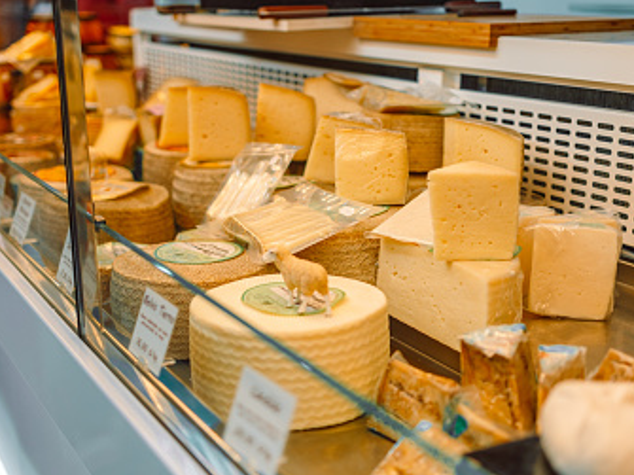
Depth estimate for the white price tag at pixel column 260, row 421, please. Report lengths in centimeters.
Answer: Roughly 113.2 cm
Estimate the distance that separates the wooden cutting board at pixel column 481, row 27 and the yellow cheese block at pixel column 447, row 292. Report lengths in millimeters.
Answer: Roughly 513 mm
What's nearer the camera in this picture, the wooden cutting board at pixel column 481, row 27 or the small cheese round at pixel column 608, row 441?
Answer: The small cheese round
